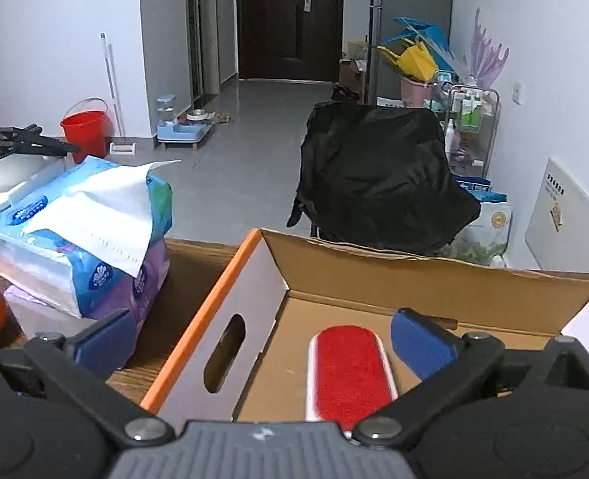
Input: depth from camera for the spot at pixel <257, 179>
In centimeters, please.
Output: 223.3 centimeters
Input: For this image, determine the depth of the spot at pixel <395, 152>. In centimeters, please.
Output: 131.0 centimeters
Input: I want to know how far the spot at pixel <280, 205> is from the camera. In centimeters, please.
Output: 200.9 centimeters
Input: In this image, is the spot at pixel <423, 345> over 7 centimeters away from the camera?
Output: yes
